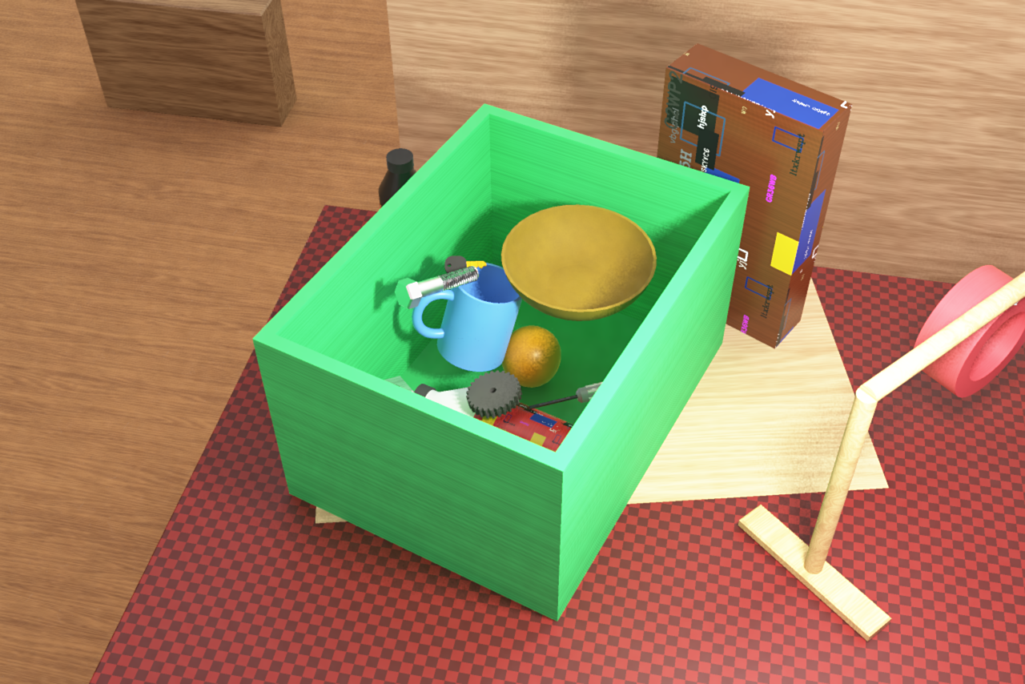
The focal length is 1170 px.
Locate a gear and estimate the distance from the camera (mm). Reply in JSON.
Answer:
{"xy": [494, 394], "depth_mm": 1129}

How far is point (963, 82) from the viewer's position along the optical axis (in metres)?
1.57

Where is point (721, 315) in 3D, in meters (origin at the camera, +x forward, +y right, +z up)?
(1.241, 0.223, 0.029)

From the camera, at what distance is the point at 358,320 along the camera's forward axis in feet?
3.71

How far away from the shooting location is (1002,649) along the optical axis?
103.4 centimetres

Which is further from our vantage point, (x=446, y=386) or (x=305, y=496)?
(x=446, y=386)

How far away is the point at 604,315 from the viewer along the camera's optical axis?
111.9cm

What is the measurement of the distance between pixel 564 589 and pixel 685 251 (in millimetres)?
388

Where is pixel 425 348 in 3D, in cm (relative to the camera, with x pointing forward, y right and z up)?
(129.4, -9.6, -0.7)

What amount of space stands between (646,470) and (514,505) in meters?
0.25

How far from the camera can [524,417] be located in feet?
3.71

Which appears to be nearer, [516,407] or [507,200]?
[516,407]

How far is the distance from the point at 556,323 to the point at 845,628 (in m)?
0.46

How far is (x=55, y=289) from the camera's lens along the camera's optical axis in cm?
243.9

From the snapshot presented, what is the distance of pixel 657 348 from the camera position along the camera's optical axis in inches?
40.61

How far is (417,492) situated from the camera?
40.57 inches

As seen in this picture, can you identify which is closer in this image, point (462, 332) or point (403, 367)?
point (462, 332)

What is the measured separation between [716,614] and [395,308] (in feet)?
1.43
